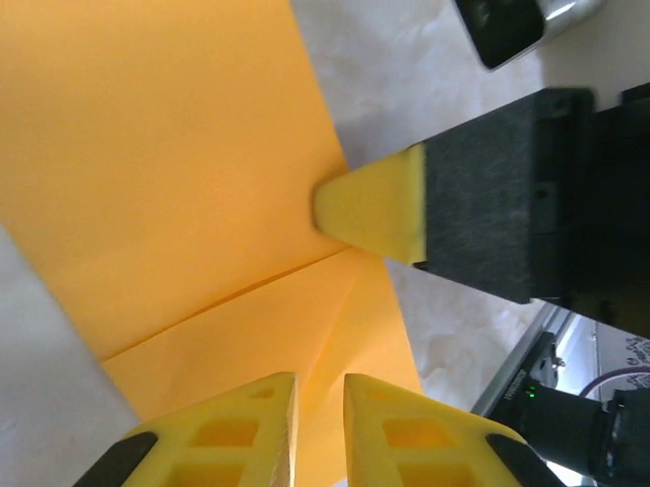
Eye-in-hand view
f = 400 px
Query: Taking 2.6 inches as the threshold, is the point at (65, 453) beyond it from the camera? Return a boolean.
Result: True
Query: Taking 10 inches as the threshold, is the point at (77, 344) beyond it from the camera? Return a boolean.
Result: False
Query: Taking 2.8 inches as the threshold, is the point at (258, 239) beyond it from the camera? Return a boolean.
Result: True
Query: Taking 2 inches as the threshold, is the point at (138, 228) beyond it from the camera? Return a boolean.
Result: True
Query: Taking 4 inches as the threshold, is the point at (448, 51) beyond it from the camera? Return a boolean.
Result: True
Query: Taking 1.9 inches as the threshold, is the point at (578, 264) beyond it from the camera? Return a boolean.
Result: True
